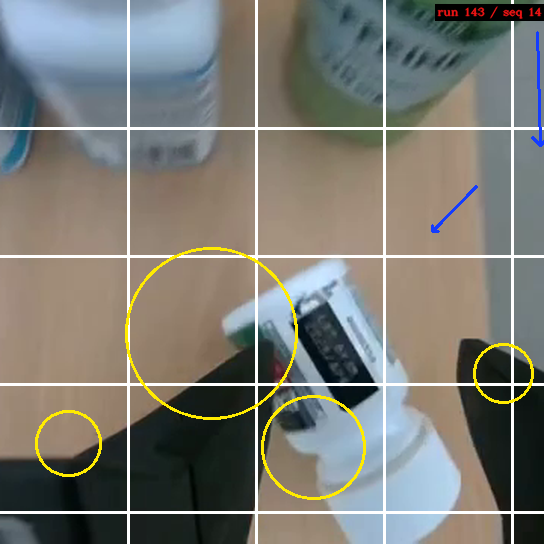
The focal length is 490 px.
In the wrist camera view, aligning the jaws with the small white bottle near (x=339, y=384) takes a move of 6 millimeters left and 8 millimeters down.
